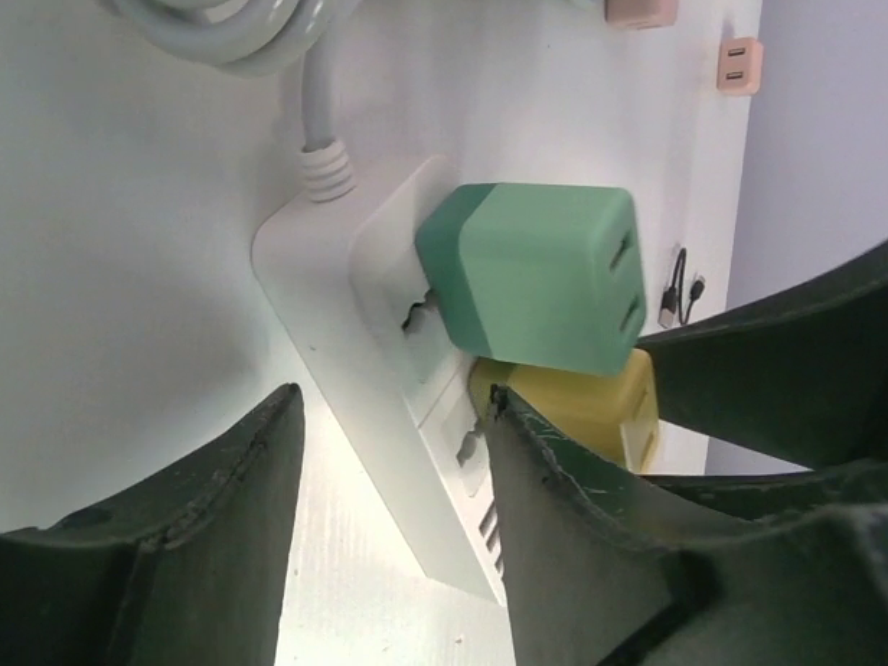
Relative to the gripper, the white power strip at pixel (342, 325) is on the left.
To reach the green plug at pixel (538, 278), the white power strip at pixel (342, 325) would have to move horizontally in the image, toward the right.
